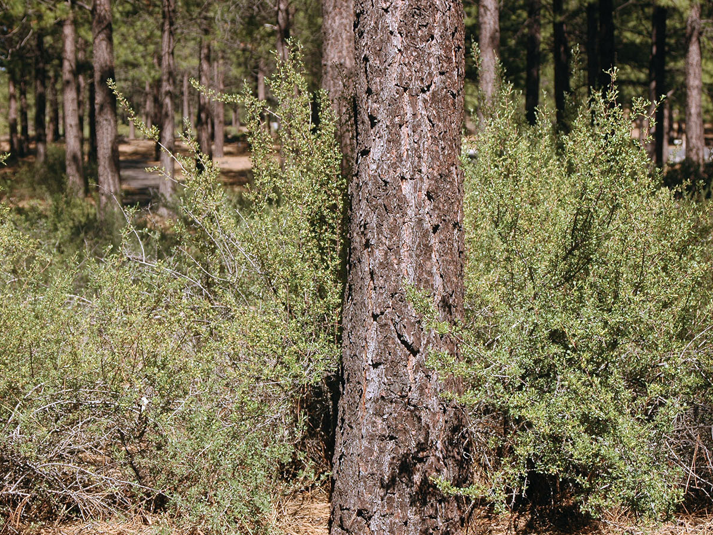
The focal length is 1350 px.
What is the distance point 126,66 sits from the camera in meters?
54.5

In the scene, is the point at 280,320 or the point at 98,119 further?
the point at 98,119

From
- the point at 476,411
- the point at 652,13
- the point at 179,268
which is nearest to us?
the point at 476,411

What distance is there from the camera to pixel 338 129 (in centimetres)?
881

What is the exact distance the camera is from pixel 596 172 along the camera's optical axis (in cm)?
642

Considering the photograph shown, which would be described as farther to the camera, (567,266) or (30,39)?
(30,39)

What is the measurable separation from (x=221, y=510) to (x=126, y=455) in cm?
86

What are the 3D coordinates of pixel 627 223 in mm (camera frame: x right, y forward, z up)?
(1316, 6557, 215)

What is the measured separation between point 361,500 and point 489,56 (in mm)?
15465

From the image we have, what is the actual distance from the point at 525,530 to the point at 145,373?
2233mm

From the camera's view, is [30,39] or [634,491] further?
[30,39]

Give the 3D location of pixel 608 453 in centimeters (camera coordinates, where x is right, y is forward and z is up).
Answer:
(103, 554, -77)

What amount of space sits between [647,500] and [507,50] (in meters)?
36.9

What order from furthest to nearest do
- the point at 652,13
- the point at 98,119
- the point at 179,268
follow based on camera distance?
the point at 652,13 > the point at 98,119 > the point at 179,268

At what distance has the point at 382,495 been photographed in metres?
6.33

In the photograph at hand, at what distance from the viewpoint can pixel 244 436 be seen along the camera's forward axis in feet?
22.9

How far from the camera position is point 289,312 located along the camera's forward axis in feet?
24.7

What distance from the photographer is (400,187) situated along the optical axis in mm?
6401

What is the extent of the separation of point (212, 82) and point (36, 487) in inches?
1919

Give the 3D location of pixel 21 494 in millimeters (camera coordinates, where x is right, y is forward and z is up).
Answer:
(-1729, 6973, -1171)

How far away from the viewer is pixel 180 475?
7053 millimetres

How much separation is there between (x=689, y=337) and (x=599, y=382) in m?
1.45

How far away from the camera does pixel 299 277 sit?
7530 millimetres
